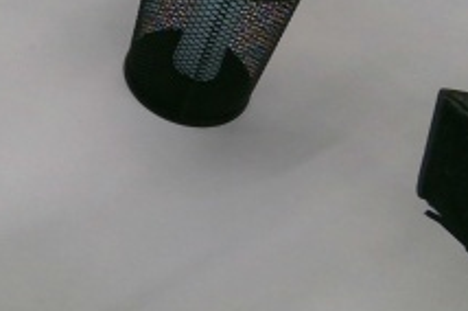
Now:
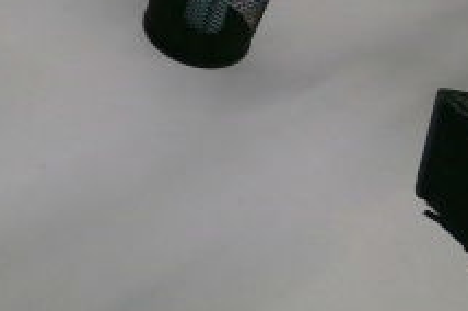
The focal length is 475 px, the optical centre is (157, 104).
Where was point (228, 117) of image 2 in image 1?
[220, 189]
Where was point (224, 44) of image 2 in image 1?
[218, 98]
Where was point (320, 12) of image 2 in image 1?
[331, 55]
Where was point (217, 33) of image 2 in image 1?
[212, 81]
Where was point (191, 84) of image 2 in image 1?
[177, 145]
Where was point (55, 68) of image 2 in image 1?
[14, 123]
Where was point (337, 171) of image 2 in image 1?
[350, 263]
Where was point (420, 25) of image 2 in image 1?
[444, 73]
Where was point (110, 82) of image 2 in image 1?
[79, 141]
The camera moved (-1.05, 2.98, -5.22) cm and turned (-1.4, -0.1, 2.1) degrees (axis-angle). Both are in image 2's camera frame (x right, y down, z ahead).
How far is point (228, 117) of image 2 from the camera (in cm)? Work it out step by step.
Same point in image 1: (220, 189)
Lens distortion: small
Without the rotation = (220, 189) rotated by (1.4, 0.1, -2.1) degrees = (223, 175)
Shift in y = 175 - 117 = 58 px
Pixels from centre = 175 - 104 = 71 px
Depth = (focal length * move down - pixels from centre * move ahead) / shift = (475 * 2.98 - 71 * (-5.22)) / 58 = (1415.5 - (-370.62)) / 58 = 1786.12 / 58 = 30.8 cm
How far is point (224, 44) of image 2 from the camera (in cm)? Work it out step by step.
Same point in image 1: (218, 98)
Lens distortion: small
Without the rotation = (218, 98) rotated by (1.4, 0.1, -2.1) degrees = (218, 84)
Shift in y = 84 - 44 = 40 px
Pixels from centre = 84 - 104 = -20 px
Depth = (focal length * move down - pixels from centre * move ahead) / shift = (475 * 2.98 - (-20) * (-5.22)) / 40 = (1415.5 - 104.4) / 40 = 1311.1 / 40 = 32.8 cm
